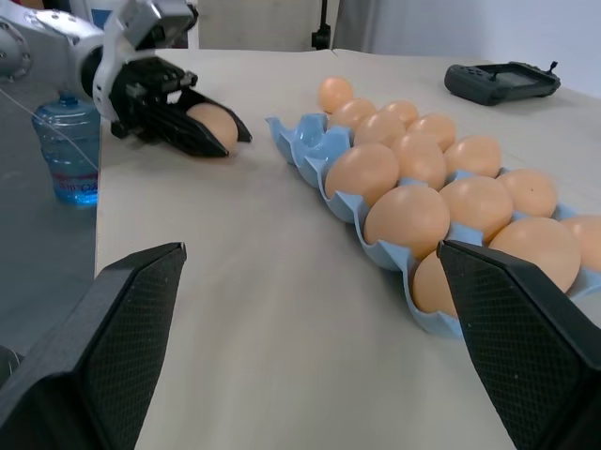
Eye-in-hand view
What's the distance from my viewpoint to point (x=252, y=368)? -> 159 mm.
If I'm looking through this camera, how far away is point (x=141, y=325)? -> 73 mm.
From where this photo was taken, how far away is point (x=403, y=319)? -> 192 mm.
how far away is point (x=322, y=35) from the camera in this shot -> 1023 mm.
Point (x=370, y=237) is how far from the camera? -> 204 mm.
Point (x=239, y=382) — depth? -> 153 mm.
Is point (x=529, y=359) less than 36 mm from the camera? (Y/N) -> N.
